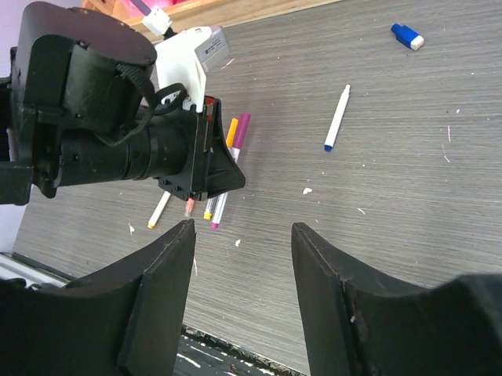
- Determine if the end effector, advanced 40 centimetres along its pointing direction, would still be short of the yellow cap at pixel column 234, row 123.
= Nope.
